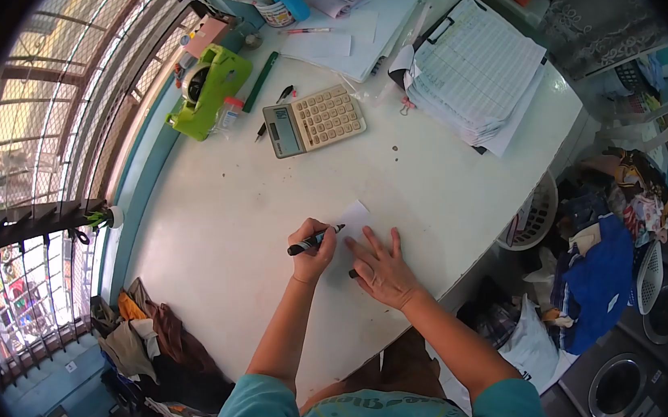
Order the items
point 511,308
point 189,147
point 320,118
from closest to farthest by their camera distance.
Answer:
point 320,118
point 189,147
point 511,308

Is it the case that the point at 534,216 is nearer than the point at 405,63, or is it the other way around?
the point at 405,63

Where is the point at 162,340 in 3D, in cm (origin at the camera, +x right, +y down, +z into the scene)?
(-50.8, 36.6, 51.7)

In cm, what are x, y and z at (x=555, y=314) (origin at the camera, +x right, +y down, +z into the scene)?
(88.7, 40.0, 62.3)

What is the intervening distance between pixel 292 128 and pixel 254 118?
102 millimetres

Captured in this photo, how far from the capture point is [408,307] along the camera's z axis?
0.398 meters

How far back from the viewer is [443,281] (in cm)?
44.3

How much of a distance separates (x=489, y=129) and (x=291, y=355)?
54.5cm

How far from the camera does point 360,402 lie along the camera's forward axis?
253 mm

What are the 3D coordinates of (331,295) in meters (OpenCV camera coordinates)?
(-0.005, 0.175, 0.480)

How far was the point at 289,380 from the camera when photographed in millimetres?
371

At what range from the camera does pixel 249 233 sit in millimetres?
510

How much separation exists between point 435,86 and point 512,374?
1.649 ft

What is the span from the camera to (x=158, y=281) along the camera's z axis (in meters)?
0.573

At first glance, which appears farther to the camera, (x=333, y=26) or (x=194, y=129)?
(x=194, y=129)

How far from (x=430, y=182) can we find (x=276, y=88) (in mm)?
358

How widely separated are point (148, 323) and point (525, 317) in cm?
130.9

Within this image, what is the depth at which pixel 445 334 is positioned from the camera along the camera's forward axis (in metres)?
0.318

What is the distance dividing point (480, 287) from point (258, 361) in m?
0.948

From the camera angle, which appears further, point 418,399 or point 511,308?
point 511,308

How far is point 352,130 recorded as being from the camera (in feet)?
1.423

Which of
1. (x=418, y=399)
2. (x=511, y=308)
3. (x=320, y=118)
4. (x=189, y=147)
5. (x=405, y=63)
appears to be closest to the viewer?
(x=418, y=399)

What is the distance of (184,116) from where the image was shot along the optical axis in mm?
426
